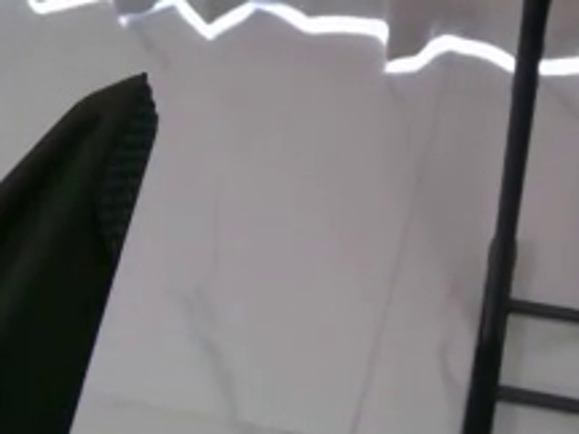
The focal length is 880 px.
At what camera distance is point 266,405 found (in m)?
1.18

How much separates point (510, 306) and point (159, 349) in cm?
49.4

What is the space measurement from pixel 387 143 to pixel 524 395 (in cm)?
51.1

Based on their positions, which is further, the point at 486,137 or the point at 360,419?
the point at 486,137

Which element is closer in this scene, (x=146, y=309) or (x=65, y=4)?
(x=146, y=309)

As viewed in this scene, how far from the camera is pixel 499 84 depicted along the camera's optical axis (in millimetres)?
1555

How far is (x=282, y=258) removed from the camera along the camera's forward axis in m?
1.33

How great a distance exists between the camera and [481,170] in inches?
56.11

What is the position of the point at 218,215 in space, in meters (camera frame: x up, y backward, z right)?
(0.004, -1.398, -0.108)

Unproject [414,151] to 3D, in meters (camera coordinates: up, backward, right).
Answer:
(0.112, -1.464, 0.212)

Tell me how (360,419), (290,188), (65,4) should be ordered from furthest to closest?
(65,4)
(290,188)
(360,419)

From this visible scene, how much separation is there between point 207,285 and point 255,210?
0.513 ft

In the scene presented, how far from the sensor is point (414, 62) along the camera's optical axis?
5.295 ft

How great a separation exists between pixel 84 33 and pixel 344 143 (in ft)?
1.93

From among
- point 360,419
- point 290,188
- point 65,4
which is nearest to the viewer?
point 360,419

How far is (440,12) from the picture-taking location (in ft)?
5.17

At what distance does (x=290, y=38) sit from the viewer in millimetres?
1679

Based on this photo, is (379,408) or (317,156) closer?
(379,408)

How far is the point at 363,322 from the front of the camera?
125.2 centimetres

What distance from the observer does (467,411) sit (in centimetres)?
111.3

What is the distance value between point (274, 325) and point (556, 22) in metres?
0.75

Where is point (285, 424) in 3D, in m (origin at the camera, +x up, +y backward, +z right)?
(-0.266, -1.160, -0.002)

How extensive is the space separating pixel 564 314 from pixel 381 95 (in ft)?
1.79
